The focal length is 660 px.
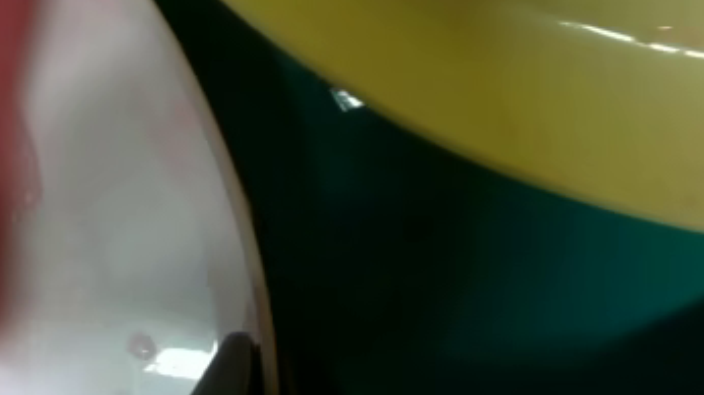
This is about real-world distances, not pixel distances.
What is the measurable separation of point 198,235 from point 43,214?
0.03m

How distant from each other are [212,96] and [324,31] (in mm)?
20

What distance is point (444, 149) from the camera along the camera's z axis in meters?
0.09

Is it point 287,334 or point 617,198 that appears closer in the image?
point 617,198

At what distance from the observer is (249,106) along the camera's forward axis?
0.10m

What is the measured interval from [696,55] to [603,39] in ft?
0.03

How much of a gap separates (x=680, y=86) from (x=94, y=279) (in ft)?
0.28

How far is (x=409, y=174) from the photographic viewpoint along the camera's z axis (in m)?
0.10

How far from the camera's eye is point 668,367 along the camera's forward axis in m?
0.10

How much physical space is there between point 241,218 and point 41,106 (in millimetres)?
36

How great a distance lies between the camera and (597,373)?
10.0cm

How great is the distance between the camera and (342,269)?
10.1 cm

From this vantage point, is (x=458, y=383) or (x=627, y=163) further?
(x=458, y=383)

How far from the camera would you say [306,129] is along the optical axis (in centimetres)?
9.5

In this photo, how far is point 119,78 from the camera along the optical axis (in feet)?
0.29

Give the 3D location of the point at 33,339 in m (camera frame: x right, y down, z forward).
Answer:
(-0.052, 0.023, 0.105)

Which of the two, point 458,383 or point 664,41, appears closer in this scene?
point 664,41

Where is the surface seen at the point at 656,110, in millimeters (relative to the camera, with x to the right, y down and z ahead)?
(35, -10, 81)

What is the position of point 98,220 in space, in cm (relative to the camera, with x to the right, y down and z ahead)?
(-3.9, 0.4, 9.8)

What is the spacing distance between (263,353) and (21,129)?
0.167 ft

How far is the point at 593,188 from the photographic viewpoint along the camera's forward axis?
0.08 metres
